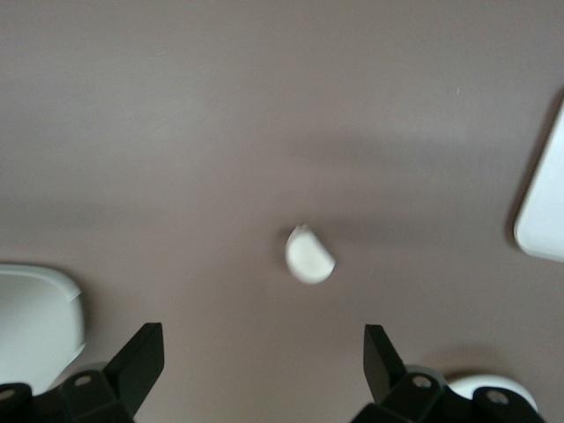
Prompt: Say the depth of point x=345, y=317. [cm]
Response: 46.5 cm or so.

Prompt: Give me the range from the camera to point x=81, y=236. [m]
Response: The camera is 0.414 m from point x=81, y=236.

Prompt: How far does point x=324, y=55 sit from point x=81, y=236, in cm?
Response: It's about 36.1 cm.

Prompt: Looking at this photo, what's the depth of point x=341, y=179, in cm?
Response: 42.1 cm, roughly.

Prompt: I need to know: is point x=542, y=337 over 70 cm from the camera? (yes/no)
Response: No.

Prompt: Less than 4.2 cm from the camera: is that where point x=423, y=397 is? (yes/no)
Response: No.

